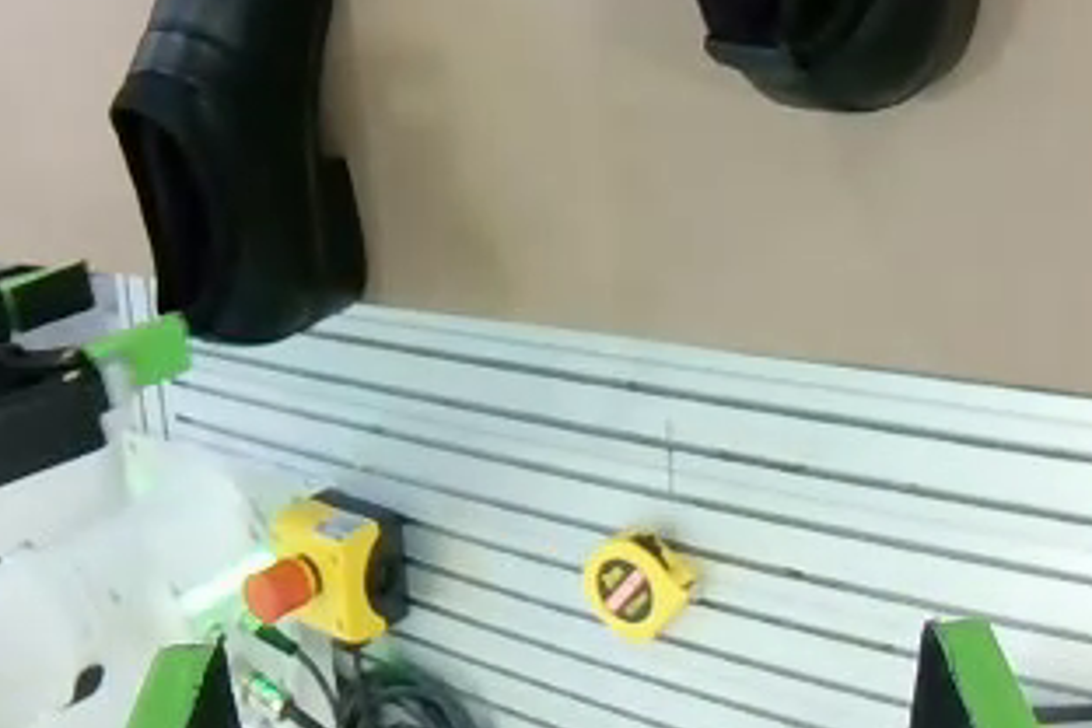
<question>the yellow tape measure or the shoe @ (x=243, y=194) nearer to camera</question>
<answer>The shoe.</answer>
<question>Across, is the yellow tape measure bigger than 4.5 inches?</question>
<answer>No.</answer>
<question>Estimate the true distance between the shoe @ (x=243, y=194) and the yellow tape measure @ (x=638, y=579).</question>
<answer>~12.5 inches.</answer>
